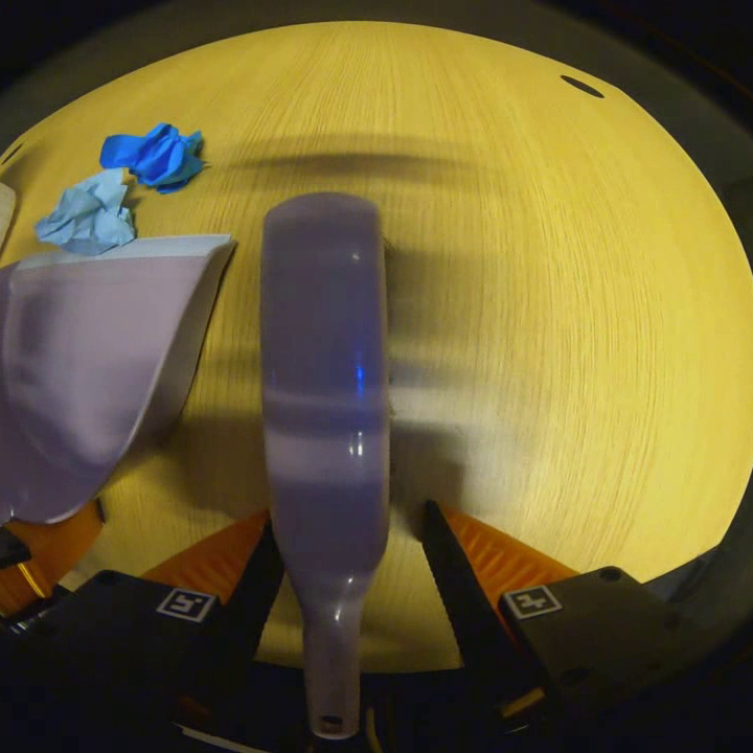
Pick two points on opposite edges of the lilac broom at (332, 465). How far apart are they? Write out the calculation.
Real span ~ 3.5 cm
Edge pixels: (266, 468), (389, 464)
Span in the image = sqrt((389 - 266)**2 + (468 - 464)**2) = 123 px
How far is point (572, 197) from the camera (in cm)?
11.6
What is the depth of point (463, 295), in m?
0.13
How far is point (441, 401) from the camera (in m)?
0.13
